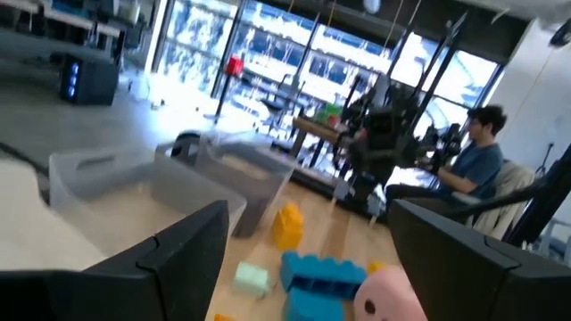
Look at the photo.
How far away from the viewer does the spot at pixel (253,121) sit? (in m)
Answer: 4.67 m
how far between the spot at pixel (164,87) and the spot at pixel (98,45)
(in m)
Answer: 1.53 m
Where along the depth axis is the spot at pixel (164,87), counting from the camera? (in m)
Answer: 4.95 m
Now determine: the spot at pixel (98,45) or the spot at pixel (177,256), which is farther from the camera?
Answer: the spot at pixel (98,45)
Tell me by how much the spot at pixel (518,81) is farther from the camera than the spot at pixel (289,246). (in m)
Answer: 3.32 m
please estimate depth for the spot at pixel (46,150)
(in m)
Answer: 2.13 m
